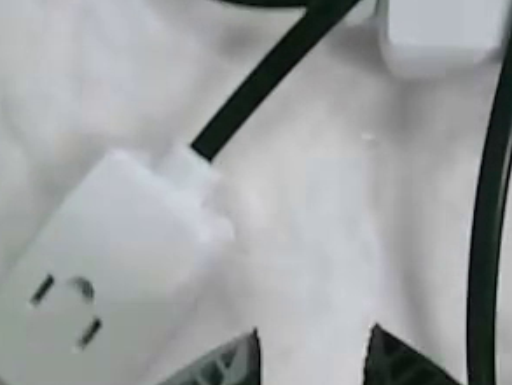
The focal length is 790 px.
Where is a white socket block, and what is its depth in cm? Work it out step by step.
Pixel: (117, 266)
Edge pixels: (44, 226), (173, 328)
Span in pixels = sqrt((173 - 44)^2 + (328 - 226)^2) = 164 px
Actual span: about 2.7 cm
Depth = focal length * actual span / span in pixels = 790 * 2.7 / 164 = 13.0 cm
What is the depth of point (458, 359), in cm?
14.1
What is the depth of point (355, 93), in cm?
14.0
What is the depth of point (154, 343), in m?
0.13
